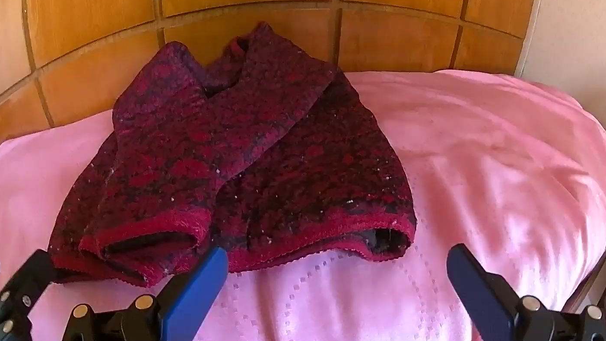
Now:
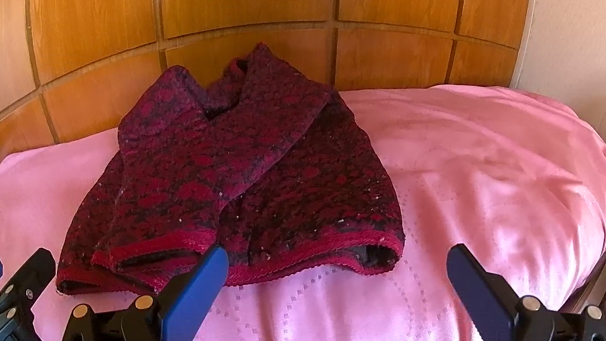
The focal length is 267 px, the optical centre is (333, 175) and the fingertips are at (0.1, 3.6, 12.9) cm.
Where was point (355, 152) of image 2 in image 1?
[361, 132]
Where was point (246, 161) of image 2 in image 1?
[246, 138]
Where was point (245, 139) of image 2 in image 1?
[245, 116]
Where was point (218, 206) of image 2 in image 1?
[215, 185]
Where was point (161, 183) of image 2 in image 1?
[154, 160]
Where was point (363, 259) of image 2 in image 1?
[373, 244]
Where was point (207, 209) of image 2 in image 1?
[202, 188]
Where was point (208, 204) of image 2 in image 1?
[204, 182]
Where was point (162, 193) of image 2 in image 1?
[154, 171]
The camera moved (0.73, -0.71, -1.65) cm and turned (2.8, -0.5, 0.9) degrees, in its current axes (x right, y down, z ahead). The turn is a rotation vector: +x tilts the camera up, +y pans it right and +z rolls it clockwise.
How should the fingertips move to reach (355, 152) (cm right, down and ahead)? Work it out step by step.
In image 1: (361, 132)
Lens distortion: small
Without the rotation = (361, 132) rotated by (-2.8, 0.5, -0.9) degrees = (363, 145)
Disparity in x = 363 - 355 = 8 px, too small to triangulate
Estimated depth ≈ 30.5 cm
Right of the camera = (x - centre x) * depth / focal length = (355 - 333) * 30.5 / 267 = 2.5 cm
Down from the camera = (y - centre y) * depth / focal length = (152 - 175) * 30.5 / 267 = -2.6 cm
From the fingertips = (right, down, depth) - fingertips = (2.5, -2.6, 30.5) - (0.1, 3.6, 12.9) = (2.4, -6.2, 17.6) cm
Is that point where the fingertips would close? no
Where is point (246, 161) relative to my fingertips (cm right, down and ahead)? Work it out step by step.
In image 1: (246, 138)
Lens distortion: small
Without the rotation = (246, 138) rotated by (-2.8, 0.5, -0.9) degrees = (249, 153)
Disparity in y = 153 - 161 = -8 px, too small to triangulate
Estimated depth ≈ 25.0 cm
Right of the camera ≈ -8.4 cm
Down from the camera ≈ -1.3 cm
From the fingertips = (right, down, depth) - fingertips = (-8.4, -1.3, 25.0) - (0.1, 3.6, 12.9) = (-8.5, -4.9, 12.1) cm
Is that point where the fingertips would close? no
